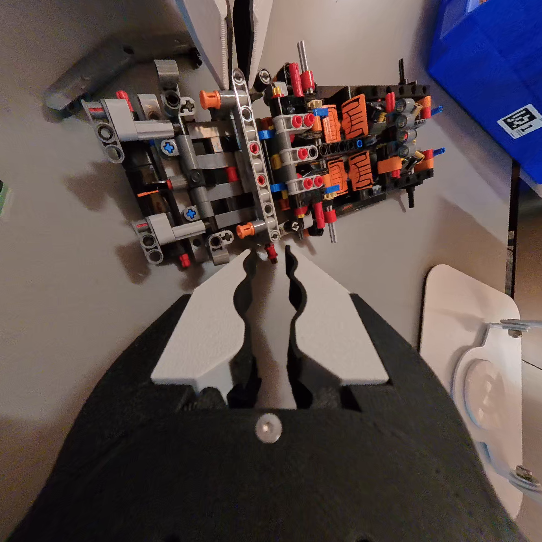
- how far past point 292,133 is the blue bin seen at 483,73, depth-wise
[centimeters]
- 12.0 centimeters
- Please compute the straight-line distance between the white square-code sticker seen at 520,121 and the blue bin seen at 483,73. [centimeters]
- 8.6 centimeters
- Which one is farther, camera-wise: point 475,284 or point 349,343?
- point 475,284
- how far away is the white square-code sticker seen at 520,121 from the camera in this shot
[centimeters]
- 27.8 centimeters
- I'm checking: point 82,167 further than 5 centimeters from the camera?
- yes
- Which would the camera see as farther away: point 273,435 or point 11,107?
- point 11,107
